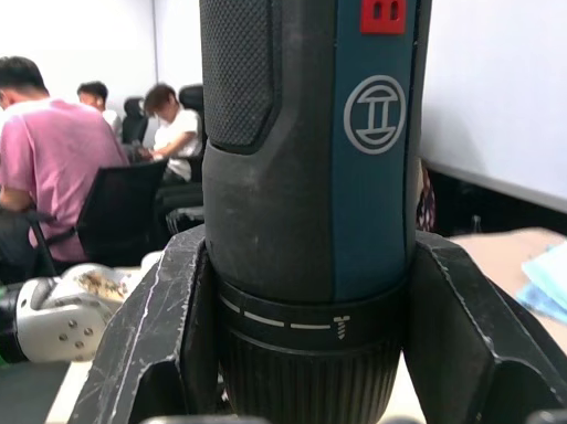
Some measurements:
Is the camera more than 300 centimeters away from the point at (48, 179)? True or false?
False.

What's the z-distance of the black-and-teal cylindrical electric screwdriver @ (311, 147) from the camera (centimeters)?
Around 6.2 centimeters.

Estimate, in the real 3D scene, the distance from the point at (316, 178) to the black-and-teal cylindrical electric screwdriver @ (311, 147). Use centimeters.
Around 0.5 centimeters.

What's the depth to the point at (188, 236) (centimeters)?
Around 8.1 centimeters.

